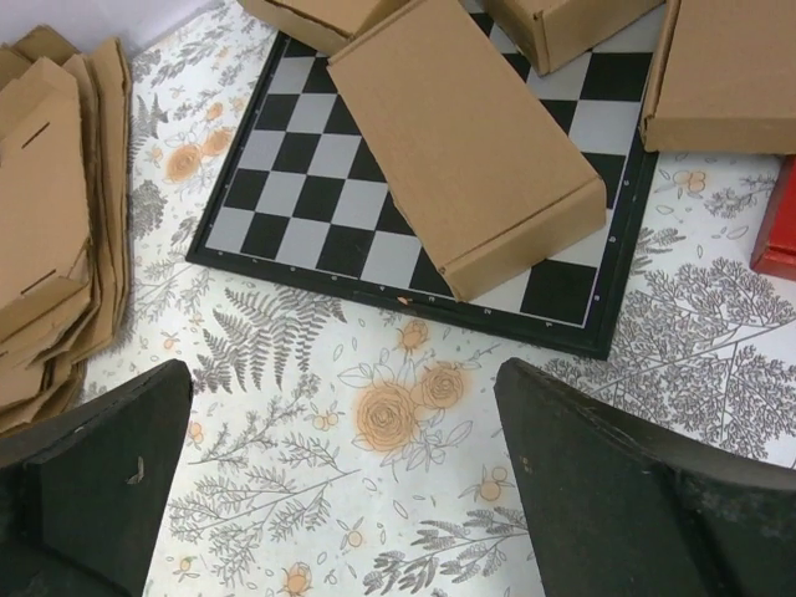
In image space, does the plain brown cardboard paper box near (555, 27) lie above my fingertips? Yes
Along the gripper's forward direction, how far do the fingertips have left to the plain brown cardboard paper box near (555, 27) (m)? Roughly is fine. 0.24 metres
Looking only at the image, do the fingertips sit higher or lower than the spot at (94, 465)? Higher
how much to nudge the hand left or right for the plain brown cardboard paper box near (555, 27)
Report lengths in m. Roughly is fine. Right: 0.12 metres
